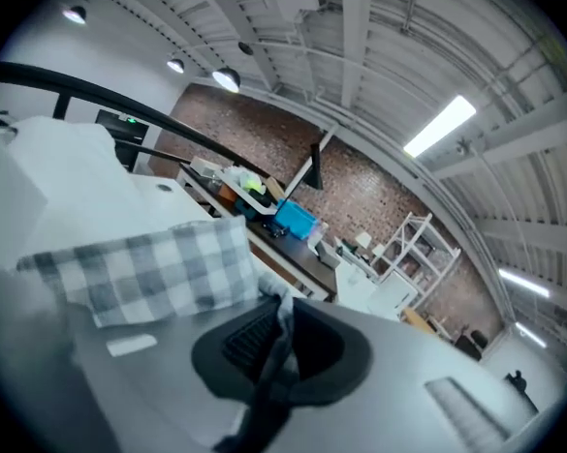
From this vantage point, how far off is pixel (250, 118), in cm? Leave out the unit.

303.6

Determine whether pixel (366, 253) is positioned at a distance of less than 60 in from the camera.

no

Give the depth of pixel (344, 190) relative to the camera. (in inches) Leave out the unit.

102.2

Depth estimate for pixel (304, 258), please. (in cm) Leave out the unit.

75.8

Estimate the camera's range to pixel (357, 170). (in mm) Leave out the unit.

2493

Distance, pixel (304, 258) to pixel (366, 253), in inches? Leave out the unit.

92.2

